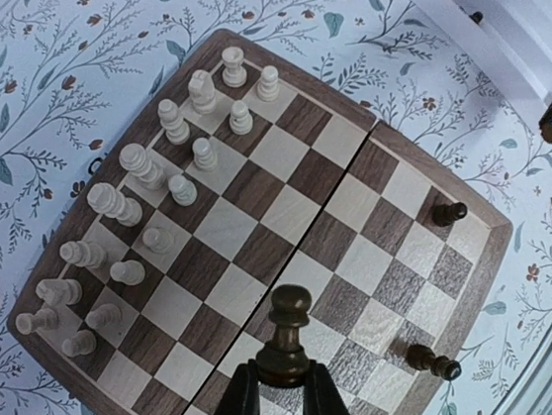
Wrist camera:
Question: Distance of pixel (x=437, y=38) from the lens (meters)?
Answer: approx. 0.286 m

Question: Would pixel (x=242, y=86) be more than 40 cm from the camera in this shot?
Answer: no

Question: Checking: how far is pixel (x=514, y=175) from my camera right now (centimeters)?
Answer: approx. 26.3 cm

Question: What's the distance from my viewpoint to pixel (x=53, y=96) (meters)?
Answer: approx. 0.246 m

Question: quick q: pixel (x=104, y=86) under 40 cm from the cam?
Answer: yes

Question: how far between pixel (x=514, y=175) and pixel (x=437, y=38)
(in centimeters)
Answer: approx. 15.6 cm

